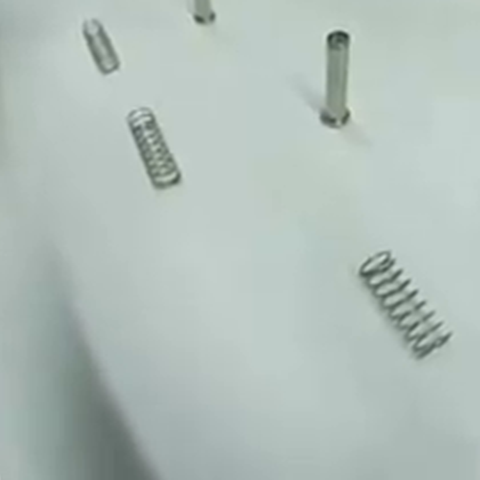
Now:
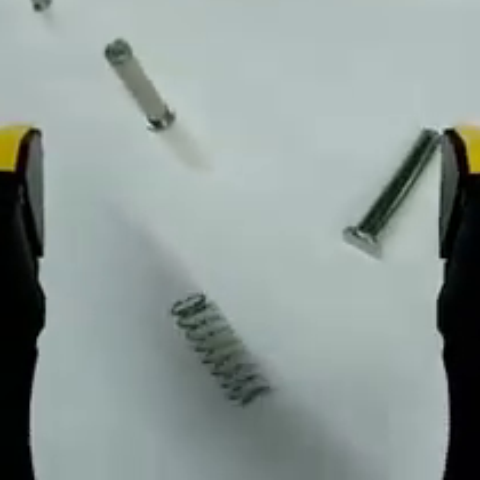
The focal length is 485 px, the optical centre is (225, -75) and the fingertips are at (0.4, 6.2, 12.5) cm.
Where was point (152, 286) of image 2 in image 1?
[333, 250]
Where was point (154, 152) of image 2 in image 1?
[329, 142]
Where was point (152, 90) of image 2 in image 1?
[342, 88]
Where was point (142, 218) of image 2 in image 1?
[322, 193]
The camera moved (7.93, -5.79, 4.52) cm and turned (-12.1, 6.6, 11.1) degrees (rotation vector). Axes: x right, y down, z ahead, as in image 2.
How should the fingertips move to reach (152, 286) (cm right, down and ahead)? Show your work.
Match in image 1: (333, 250)
Lens distortion: too large to triangulate
Estimated depth ≈ 15.9 cm
Right of the camera ≈ -3.1 cm
Down from the camera ≈ 15.1 cm
From the fingertips = (right, down, depth) - fingertips = (-3.1, 15.1, 15.9) - (0.4, 6.2, 12.5) = (-3.5, 8.9, 3.4) cm
Is that point where the fingertips would close? no
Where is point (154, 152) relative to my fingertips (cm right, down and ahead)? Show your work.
Match in image 1: (329, 142)
Lens distortion: significant, but it mostly cancels in the depth
Without the rotation = (329, 142) rotated by (12.1, -6.6, -11.1) degrees = (294, 9)
Parallax in y = 9 - 152 = -143 px
Pixels from centre = 9 - (-75) = 84 px
Depth = (focal length · move down - pixels from centre · move ahead) / parallax = (485 · (-5.79) - 84 · 4.52) / (-143) = (-2808.15 - 379.68) / (-143) = -3187.83 / (-143) = 22.3 cm
Right of the camera ≈ -3.6 cm
Down from the camera ≈ 11.4 cm
From the fingertips = (right, down, depth) - fingertips = (-3.6, 11.4, 22.3) - (0.4, 6.2, 12.5) = (-4.0, 5.2, 9.8) cm
Is that point where the fingertips would close? no
